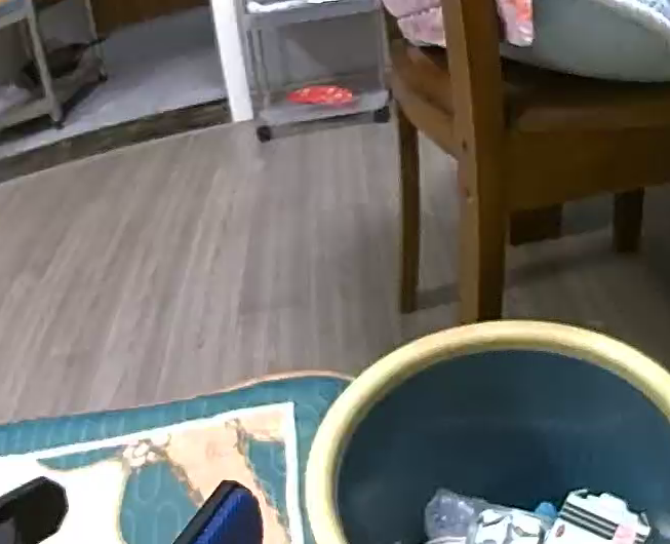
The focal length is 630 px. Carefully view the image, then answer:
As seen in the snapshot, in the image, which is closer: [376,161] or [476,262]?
[476,262]

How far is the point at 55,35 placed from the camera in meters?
2.45

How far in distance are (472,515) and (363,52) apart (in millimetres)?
1375

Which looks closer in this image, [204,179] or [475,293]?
[475,293]

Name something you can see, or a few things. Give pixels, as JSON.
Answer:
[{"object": "trash bin", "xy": [510, 501]}]

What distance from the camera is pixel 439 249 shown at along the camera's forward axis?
3.447 feet

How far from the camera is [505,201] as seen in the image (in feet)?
1.56

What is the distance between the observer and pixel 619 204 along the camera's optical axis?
0.92m

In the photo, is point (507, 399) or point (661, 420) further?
point (507, 399)

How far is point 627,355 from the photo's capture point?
413 millimetres

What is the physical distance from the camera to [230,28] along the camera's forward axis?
1611 mm

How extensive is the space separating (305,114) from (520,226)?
2.524 feet

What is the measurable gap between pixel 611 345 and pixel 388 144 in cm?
107.6

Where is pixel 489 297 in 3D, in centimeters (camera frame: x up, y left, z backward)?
(-2.1, -13.3, -53.1)

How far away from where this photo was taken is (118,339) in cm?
101.6

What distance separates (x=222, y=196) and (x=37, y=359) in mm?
540

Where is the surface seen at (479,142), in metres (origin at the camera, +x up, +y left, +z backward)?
(0.095, -0.102, -0.442)

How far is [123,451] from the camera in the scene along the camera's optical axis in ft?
1.57
